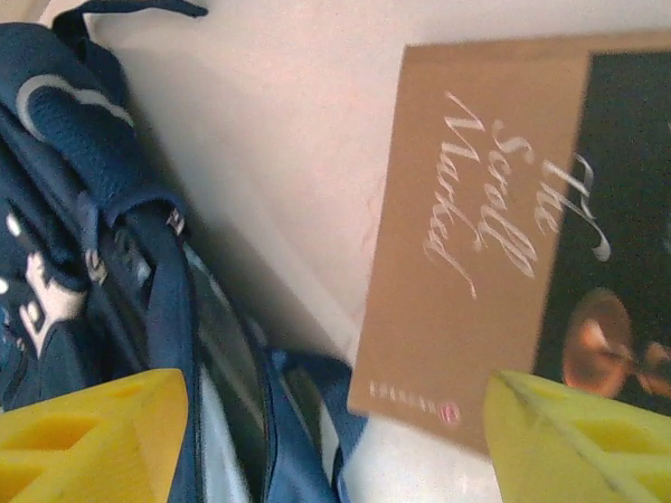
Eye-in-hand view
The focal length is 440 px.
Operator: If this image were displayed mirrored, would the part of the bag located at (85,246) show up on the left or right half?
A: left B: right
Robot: B
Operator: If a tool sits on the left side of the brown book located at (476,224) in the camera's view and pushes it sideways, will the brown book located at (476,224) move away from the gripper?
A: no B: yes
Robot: B
